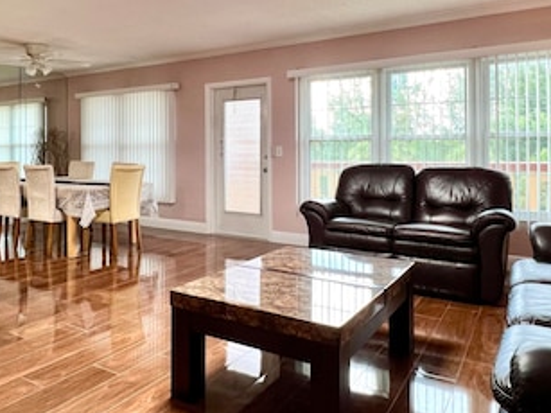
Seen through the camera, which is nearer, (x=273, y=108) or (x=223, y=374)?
(x=223, y=374)

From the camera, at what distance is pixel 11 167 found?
4.89m

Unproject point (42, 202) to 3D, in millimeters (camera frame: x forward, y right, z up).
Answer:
(4818, -2459, 63)

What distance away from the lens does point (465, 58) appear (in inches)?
186

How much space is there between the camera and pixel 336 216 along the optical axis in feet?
15.0

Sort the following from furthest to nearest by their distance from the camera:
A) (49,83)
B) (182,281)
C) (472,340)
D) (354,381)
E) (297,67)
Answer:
(49,83), (297,67), (182,281), (472,340), (354,381)

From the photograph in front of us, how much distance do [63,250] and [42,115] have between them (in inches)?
131

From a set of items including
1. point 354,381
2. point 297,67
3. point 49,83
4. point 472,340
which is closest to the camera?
point 354,381

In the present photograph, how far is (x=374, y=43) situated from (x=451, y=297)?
108 inches

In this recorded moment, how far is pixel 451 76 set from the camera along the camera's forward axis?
15.9ft

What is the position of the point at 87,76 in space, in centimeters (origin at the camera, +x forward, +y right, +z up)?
(734, -311, 215)

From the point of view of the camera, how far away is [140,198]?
17.7ft

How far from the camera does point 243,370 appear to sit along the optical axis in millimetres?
2587

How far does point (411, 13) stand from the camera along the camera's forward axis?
4662 mm

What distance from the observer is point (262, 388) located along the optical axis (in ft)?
7.90

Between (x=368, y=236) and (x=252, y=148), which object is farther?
(x=252, y=148)

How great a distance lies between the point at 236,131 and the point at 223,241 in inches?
56.7

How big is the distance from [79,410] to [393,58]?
4.35 m

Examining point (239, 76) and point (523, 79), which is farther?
point (239, 76)

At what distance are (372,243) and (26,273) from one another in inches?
120

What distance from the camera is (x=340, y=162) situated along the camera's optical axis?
218 inches

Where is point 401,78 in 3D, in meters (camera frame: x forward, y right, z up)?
(5.10, 1.31, 1.39)

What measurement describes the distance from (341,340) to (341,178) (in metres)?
3.18
